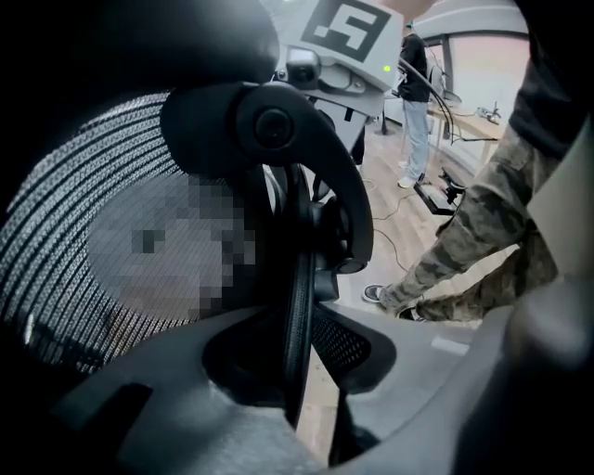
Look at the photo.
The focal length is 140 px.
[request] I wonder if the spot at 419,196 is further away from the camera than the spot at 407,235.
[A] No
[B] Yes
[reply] B
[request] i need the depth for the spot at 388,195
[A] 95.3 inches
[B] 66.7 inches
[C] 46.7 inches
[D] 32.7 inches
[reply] C
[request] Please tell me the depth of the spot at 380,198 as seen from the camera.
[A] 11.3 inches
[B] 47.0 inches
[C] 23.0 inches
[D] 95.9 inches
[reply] B
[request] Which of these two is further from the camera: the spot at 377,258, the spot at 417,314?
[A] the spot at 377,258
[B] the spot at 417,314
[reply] A
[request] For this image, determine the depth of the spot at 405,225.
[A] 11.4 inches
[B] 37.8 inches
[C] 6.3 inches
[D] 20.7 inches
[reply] B
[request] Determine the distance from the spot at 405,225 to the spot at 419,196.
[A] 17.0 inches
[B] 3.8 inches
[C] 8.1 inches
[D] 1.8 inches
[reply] A
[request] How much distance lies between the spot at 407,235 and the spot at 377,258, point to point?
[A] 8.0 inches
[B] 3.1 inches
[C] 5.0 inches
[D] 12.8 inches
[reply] D
